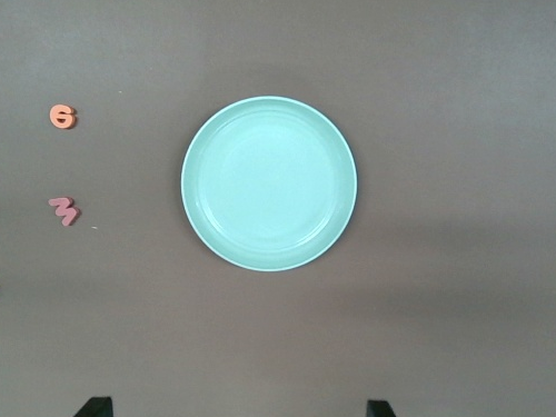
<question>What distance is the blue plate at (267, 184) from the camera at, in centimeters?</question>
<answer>Close to 50.6 cm.</answer>
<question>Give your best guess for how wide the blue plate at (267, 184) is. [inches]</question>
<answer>7.8 in, roughly.</answer>
